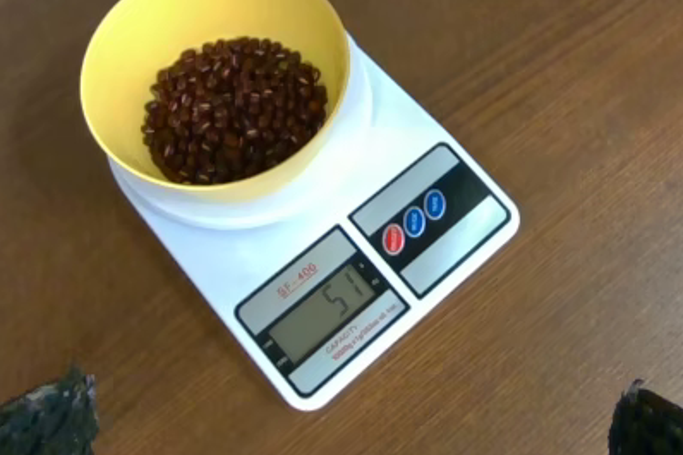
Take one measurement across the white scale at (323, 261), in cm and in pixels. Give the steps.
Physical size ≈ 15.1 cm
Opposite edges: (204, 294), (428, 115)
Size in the image = sqrt((428 - 204)^2 + (294 - 115)^2) = 287 px
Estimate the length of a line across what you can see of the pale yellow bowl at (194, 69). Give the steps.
Physical size ≈ 11.7 cm
Opposite edges: (92, 38), (336, 113)
Size in the image = sqrt((336 - 92)^2 + (113 - 38)^2) = 255 px
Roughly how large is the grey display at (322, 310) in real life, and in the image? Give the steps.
Physical size ≈ 5.1 cm
Opposite edges: (280, 348), (361, 278)
Size in the image = sqrt((361 - 280)^2 + (348 - 278)^2) = 107 px
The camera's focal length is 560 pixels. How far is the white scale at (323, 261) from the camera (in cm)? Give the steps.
Depth = focal length * physical size / size in the image = 560 * 15.1 / 287 = 29.5 cm
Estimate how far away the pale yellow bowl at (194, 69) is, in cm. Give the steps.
Depth = focal length * physical size / size in the image = 560 * 11.7 / 255 = 25.7 cm
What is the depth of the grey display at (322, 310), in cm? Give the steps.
Depth = focal length * physical size / size in the image = 560 * 5.1 / 107 = 26.7 cm
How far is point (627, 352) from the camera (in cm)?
28.3
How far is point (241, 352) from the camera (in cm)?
28.4
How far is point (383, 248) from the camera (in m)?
0.284
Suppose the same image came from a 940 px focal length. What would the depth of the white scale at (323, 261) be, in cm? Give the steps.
Depth = focal length * physical size / size in the image = 940 * 15.1 / 287 = 49.5 cm
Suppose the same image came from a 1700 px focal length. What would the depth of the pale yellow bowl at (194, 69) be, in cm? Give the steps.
Depth = focal length * physical size / size in the image = 1700 * 11.7 / 255 = 78.0 cm
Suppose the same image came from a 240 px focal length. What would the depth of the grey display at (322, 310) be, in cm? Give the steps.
Depth = focal length * physical size / size in the image = 240 * 5.1 / 107 = 11.4 cm
